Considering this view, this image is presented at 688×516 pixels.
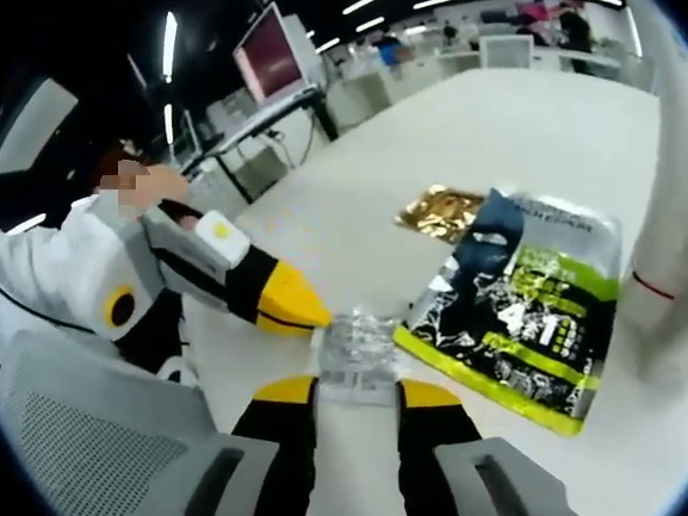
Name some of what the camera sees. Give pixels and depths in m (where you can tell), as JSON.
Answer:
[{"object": "crumpled gold foil packet", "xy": [444, 212], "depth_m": 0.193}, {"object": "flat glossy pouch", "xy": [516, 309], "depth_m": 0.111}, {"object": "white tube", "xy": [683, 252]}, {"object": "table", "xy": [520, 132], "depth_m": 0.236}]

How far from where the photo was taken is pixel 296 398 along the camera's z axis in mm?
84

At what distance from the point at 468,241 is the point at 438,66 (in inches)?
95.55

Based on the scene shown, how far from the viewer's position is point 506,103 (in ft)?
1.07

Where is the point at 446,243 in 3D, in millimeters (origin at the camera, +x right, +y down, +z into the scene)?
(74, -11, 171)

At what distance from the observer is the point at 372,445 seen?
0.10 m

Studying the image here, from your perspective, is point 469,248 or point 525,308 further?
point 469,248

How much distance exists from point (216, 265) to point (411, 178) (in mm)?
214

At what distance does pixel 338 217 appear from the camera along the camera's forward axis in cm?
26.3

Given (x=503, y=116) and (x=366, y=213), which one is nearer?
(x=366, y=213)

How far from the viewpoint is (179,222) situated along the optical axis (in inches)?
4.84

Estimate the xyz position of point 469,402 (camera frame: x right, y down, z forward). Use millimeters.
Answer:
(59, 68, 95)

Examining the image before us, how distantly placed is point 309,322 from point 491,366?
0.333 feet

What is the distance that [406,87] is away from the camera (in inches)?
81.43

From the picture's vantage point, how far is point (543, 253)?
0.399 ft

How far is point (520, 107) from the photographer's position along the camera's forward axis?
0.29m

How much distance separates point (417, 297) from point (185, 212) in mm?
153

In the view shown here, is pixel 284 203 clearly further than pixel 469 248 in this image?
Yes
